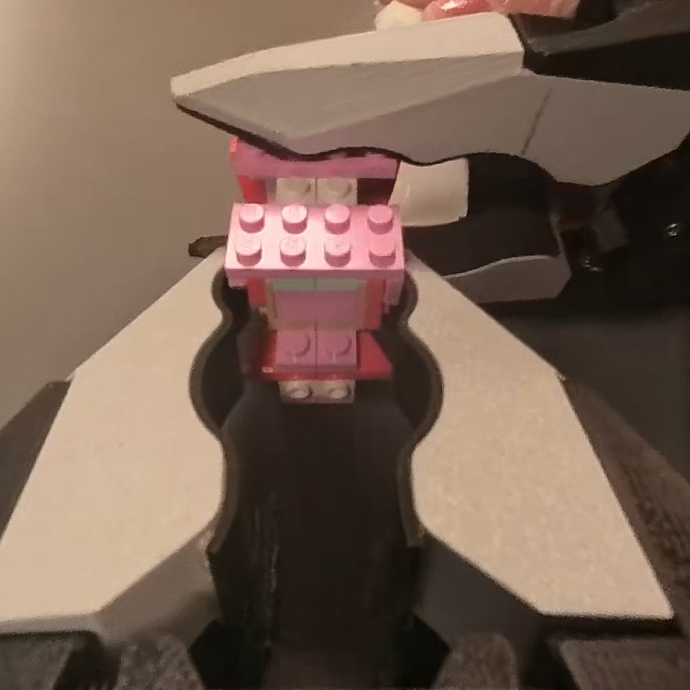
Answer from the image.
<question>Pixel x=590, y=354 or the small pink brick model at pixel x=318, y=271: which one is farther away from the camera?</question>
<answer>Pixel x=590, y=354</answer>
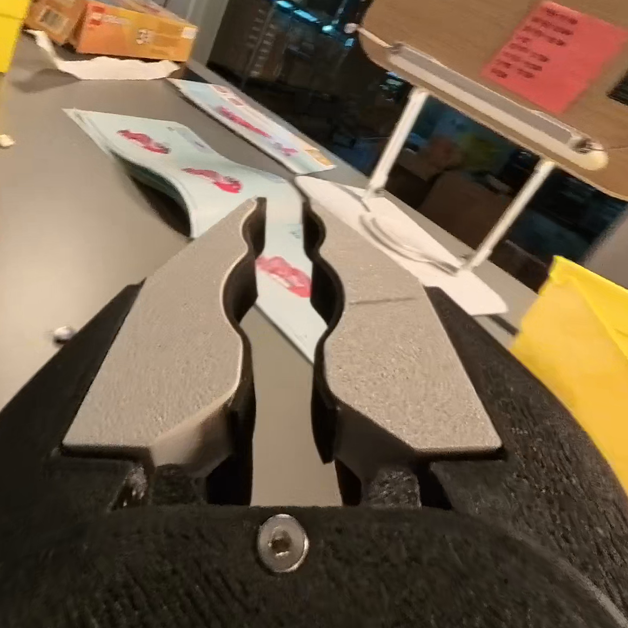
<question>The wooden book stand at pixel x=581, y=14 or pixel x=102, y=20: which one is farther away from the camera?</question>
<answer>Pixel x=102, y=20</answer>
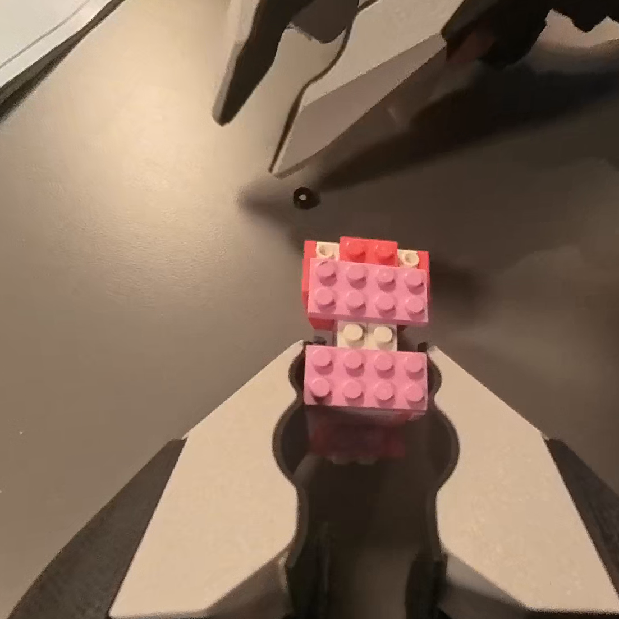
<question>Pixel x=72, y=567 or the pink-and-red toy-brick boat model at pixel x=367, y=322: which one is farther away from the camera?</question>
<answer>The pink-and-red toy-brick boat model at pixel x=367, y=322</answer>
